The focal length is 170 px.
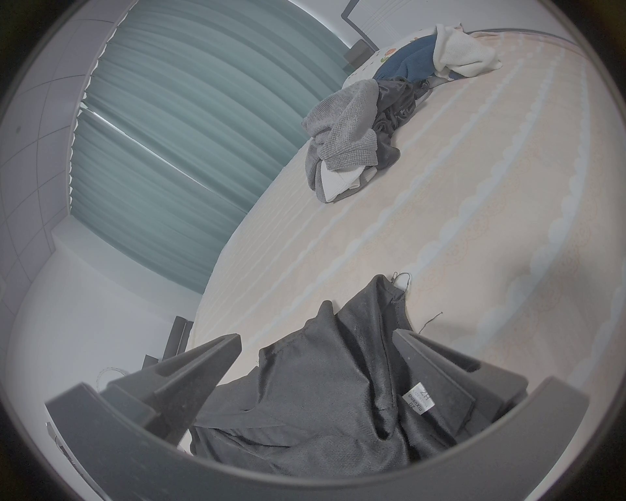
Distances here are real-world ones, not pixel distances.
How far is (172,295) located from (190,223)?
118.3 cm

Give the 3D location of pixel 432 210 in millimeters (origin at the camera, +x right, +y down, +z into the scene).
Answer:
(120, -41, 145)

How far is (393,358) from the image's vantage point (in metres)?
0.098

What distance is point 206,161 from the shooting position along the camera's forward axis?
1.217 metres

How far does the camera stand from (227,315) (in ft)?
1.487

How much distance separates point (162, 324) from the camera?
177.3 cm

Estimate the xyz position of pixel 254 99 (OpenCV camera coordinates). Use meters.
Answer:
(-0.446, -1.157, 0.985)

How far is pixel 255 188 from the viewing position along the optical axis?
1459mm

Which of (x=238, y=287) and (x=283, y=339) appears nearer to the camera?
(x=283, y=339)

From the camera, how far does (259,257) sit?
1.544 feet

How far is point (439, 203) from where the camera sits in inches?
5.58

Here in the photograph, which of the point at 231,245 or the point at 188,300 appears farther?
the point at 188,300

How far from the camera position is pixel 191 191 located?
4.436 feet

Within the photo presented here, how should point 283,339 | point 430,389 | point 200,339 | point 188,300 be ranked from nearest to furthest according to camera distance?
1. point 430,389
2. point 283,339
3. point 200,339
4. point 188,300

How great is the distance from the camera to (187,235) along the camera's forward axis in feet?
5.341

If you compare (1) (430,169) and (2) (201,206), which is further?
(2) (201,206)

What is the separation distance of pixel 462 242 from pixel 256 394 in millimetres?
288

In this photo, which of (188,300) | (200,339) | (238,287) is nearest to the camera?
(238,287)

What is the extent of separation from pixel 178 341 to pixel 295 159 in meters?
2.452

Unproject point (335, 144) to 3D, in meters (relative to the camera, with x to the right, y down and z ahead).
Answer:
(0.032, -0.152, 0.217)

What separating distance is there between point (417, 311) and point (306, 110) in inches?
60.05

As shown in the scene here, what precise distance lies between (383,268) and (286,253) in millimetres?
223

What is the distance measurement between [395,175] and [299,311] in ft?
0.762
